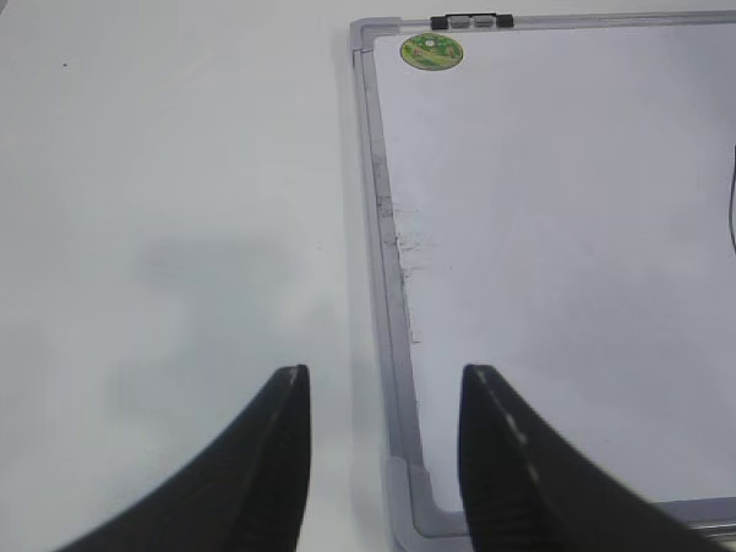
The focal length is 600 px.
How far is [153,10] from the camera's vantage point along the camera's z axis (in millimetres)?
508

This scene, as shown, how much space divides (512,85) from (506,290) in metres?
0.194

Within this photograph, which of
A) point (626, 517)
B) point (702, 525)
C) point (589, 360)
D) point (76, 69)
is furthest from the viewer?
point (76, 69)

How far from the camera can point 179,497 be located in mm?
75

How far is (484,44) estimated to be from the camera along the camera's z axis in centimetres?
49.1

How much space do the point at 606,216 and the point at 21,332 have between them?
35.2cm

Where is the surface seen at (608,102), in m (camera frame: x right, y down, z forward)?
(0.181, -0.131, 0.451)

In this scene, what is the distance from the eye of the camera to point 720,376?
322mm

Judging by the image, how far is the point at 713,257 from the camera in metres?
0.368

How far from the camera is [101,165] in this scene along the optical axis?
406 millimetres

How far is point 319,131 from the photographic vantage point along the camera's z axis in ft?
1.415

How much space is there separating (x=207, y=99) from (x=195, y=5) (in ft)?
0.411

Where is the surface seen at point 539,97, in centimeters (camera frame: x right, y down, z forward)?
(13.0, -13.6, 45.4)

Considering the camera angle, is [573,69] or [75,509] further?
[573,69]

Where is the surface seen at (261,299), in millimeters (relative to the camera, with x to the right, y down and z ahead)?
(-62, 13, 349)

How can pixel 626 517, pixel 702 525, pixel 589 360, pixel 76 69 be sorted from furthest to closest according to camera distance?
pixel 76 69, pixel 589 360, pixel 702 525, pixel 626 517

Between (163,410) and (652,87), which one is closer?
(163,410)

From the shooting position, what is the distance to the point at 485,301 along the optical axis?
34.6 centimetres

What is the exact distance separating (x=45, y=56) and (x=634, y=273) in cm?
45.7

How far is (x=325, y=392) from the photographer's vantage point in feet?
1.039

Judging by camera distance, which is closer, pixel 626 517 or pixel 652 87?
pixel 626 517

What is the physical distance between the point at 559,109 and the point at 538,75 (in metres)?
0.041

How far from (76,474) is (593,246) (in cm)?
30.8
